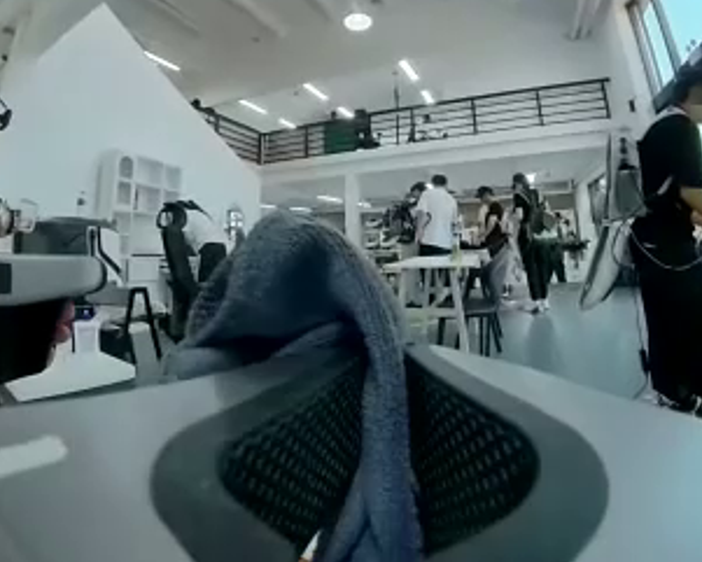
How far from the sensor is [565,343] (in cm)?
263.1

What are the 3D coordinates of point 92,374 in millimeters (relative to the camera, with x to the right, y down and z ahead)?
(-850, 350, 1091)

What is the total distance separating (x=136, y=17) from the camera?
5556 mm

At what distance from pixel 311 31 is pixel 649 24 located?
22.648 ft

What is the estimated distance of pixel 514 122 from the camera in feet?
18.433

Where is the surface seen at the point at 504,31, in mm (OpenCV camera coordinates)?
(2938, -4658, 5149)

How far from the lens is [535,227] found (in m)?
3.470

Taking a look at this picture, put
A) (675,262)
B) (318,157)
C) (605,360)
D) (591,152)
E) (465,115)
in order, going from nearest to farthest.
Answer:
(675,262) → (605,360) → (591,152) → (465,115) → (318,157)

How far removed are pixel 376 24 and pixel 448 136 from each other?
9.921 ft

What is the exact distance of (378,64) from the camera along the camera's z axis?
21.061 ft

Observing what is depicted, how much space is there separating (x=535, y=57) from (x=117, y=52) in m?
6.800

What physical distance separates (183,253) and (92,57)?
112.84 inches

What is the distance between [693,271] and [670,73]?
4076 millimetres

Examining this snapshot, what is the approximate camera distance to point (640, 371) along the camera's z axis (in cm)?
187.1

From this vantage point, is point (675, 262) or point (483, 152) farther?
point (483, 152)

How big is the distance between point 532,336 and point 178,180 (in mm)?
4453

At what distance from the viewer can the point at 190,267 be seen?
2.095 meters

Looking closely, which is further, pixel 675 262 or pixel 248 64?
pixel 248 64

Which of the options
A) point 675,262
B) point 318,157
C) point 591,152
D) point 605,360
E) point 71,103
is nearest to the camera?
point 675,262

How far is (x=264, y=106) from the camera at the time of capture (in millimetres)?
8115

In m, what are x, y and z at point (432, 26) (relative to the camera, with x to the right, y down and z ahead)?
(1.588, -5.049, 5.684)

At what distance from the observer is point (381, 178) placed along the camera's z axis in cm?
710.5

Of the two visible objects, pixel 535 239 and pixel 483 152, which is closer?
pixel 535 239
